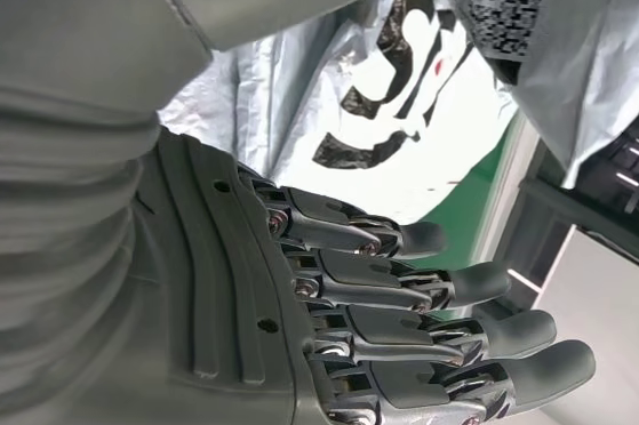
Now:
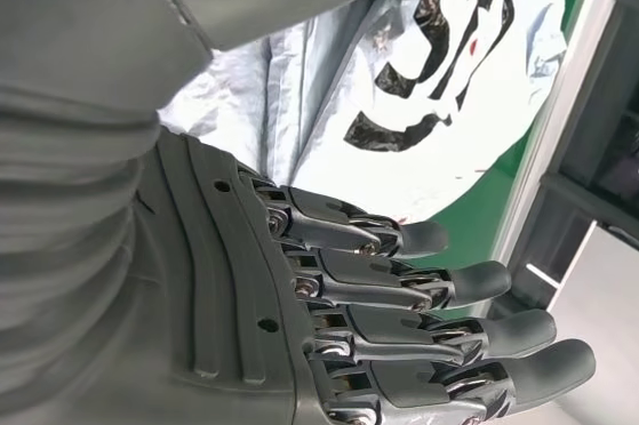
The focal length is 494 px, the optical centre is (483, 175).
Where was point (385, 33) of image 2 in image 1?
[350, 59]
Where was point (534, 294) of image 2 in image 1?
[516, 298]
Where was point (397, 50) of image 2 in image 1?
[360, 75]
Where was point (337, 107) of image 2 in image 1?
[305, 130]
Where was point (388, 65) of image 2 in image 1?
[352, 89]
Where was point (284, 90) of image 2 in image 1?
[252, 114]
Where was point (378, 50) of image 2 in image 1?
[343, 75]
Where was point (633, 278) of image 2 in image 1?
[614, 280]
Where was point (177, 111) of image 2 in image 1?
hidden
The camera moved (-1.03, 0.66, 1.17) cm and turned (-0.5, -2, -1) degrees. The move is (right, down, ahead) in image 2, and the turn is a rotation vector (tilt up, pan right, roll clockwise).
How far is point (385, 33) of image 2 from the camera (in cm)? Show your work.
In image 1: (350, 59)
Lens distortion: small
Corrected for the turn = (350, 59) rotated by (0.5, 2, 1) degrees = (370, 53)
Shift in y = 53 - 33 = 20 px
Pixels from centre = 53 - 175 = -122 px
Depth = (focal length · move down - pixels from centre · move ahead) / shift = (494 · 0.66 - (-122) · 1.17) / 20 = (326.04 - (-142.74)) / 20 = 468.78 / 20 = 23.4 cm
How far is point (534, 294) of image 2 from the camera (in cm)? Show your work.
In image 1: (516, 298)
Lens distortion: small
Corrected for the turn = (516, 298) rotated by (0.5, 2, 1) degrees = (531, 294)
Shift in x = 531 - 534 = -3 px, too small to triangulate
Depth by eye ≈ 277.9 cm
